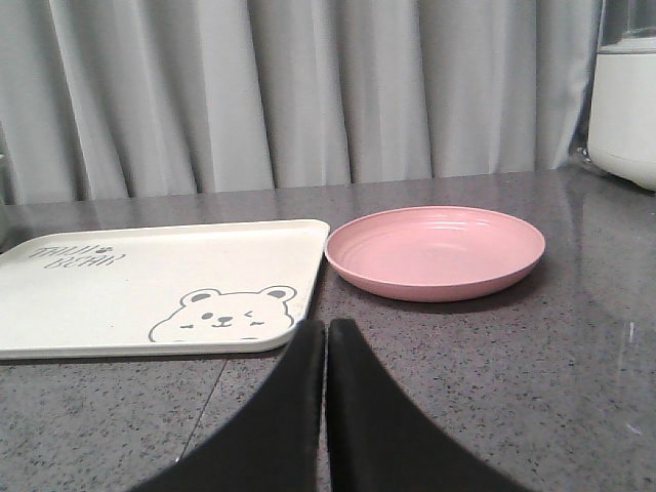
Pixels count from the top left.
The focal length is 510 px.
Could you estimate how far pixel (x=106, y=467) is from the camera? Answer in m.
0.28 m.
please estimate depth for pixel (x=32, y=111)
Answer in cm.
83 cm.
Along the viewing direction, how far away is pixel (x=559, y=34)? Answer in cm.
73 cm.
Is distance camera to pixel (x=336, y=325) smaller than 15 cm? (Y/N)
Y.
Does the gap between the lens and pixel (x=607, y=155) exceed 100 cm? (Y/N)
N.
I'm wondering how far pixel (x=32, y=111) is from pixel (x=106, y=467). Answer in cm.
73 cm.
